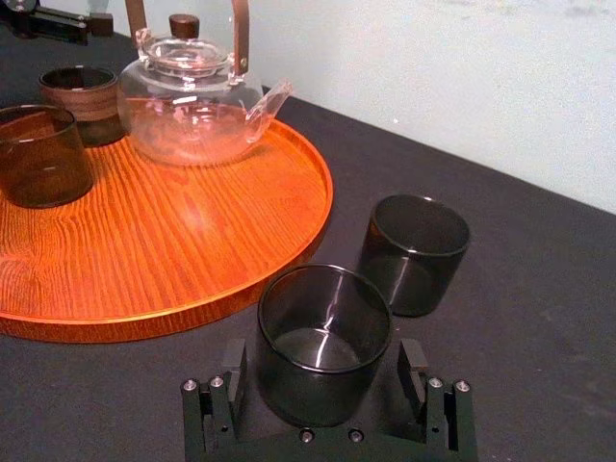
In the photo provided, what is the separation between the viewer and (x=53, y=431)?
182 mm

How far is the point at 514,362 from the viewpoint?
24.0 cm

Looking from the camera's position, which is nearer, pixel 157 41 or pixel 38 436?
pixel 38 436

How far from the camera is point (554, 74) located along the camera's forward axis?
14.74 inches

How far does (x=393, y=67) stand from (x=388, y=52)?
19 millimetres

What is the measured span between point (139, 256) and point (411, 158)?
314mm

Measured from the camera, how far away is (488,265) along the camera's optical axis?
310mm

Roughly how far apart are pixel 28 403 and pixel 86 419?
0.032 m

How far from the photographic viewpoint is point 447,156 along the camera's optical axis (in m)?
0.456

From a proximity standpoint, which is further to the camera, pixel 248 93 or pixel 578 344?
pixel 248 93

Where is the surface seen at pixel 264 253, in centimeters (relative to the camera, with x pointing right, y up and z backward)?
(-3.5, -1.3, -29.0)

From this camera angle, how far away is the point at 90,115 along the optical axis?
1.181ft

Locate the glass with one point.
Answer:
[324,332]

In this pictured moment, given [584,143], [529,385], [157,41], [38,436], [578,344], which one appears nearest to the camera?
[38,436]

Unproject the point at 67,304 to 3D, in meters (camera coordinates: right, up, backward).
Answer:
(-0.151, -0.042, -0.234)

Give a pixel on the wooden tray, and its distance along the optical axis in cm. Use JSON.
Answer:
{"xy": [192, 231], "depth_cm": 30.0}

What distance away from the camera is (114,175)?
34.9 cm

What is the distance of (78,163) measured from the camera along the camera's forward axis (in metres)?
0.307

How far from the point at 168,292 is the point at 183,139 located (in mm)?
161
